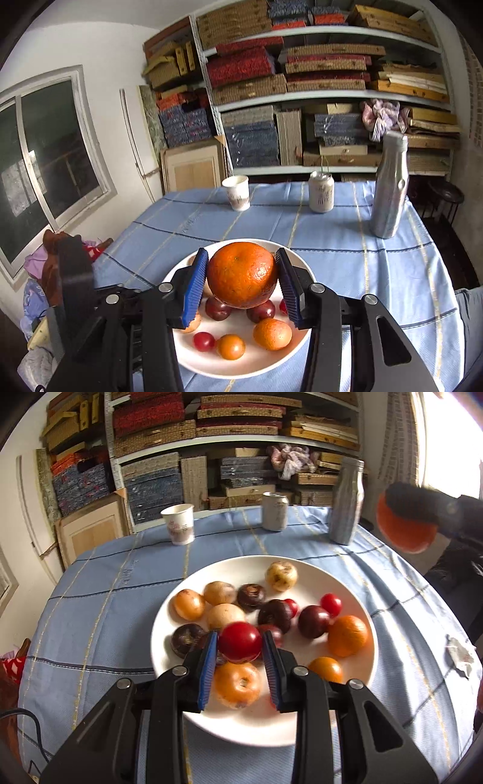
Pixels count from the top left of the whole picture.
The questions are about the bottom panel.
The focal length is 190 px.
<question>is the can at (x=274, y=511) behind the white plate at (x=359, y=665) depth-wise</question>
<answer>yes</answer>
<question>Say the depth of the paper cup at (x=178, y=524). [cm] Just the number.</question>
<answer>36.6</answer>
<question>Could you tell me how far apart pixel (x=208, y=530) and the can at (x=274, y=511) really are in cm? Just the number.</question>
<answer>17.2</answer>
<question>Which is closest to the camera between the red tomato at (x=239, y=642) and the silver bottle at (x=345, y=500)?</question>
<answer>red tomato</answer>
<question>the depth at pixel (x=135, y=462) in cm? Just the number.</question>
<answer>84.7</answer>
<question>Which is nearer to us in this shot, pixel (x=236, y=618) or pixel (x=209, y=549)?</question>
<answer>pixel (x=236, y=618)</answer>
<question>Can you estimate how far the paper cup at (x=178, y=524) is from the silver bottle at (x=345, y=500) in cm? Just the number.</question>
<answer>37.2</answer>
